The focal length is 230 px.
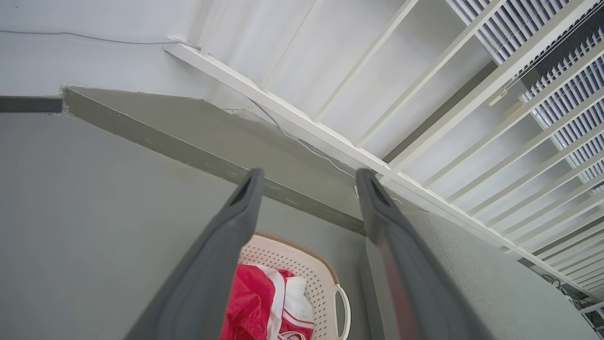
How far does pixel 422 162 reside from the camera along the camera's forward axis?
114.4 cm

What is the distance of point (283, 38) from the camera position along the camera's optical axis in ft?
2.752

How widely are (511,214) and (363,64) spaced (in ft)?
3.913

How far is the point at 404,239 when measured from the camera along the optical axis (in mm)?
69

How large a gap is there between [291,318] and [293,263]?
0.118 m

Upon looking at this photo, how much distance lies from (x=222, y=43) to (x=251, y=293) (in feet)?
2.284

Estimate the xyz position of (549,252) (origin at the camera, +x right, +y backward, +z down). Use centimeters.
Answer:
(162.2, -141.7, 58.9)

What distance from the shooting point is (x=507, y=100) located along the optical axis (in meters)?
0.875

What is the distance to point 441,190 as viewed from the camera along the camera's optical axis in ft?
3.724

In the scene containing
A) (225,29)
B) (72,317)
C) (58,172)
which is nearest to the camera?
(72,317)

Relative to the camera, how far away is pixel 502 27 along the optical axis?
2.162ft

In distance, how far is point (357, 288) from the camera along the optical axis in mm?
741

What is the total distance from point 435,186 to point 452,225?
1.603 ft

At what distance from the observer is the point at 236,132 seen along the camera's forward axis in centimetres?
82.5

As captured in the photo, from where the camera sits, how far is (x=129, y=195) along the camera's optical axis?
21.21 inches

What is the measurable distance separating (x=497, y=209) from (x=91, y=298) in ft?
5.273

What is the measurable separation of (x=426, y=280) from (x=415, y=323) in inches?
0.42

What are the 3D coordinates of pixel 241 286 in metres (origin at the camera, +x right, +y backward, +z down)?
(-0.122, -0.465, 0.253)

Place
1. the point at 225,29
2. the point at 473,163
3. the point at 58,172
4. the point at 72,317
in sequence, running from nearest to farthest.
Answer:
the point at 72,317 → the point at 58,172 → the point at 225,29 → the point at 473,163

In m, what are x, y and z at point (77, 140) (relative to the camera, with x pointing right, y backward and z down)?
(-0.554, -0.551, -0.055)

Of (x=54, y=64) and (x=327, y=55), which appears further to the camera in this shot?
(x=327, y=55)

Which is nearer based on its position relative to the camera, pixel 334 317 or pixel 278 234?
pixel 334 317

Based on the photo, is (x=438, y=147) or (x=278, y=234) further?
(x=438, y=147)
